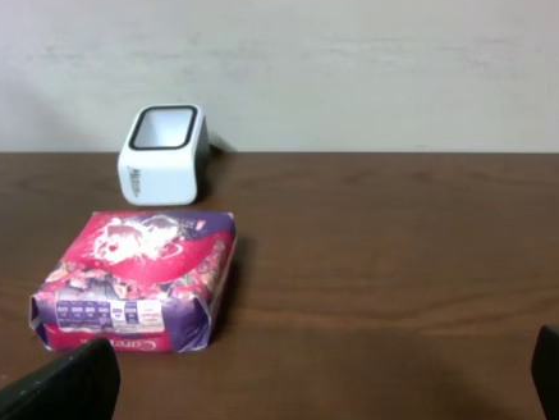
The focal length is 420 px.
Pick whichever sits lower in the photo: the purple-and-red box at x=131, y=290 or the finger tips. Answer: The finger tips
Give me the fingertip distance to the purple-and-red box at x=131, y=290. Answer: Around 0.225 metres
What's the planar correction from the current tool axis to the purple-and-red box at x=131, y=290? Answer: Left 0.127 metres, then down 0.089 metres
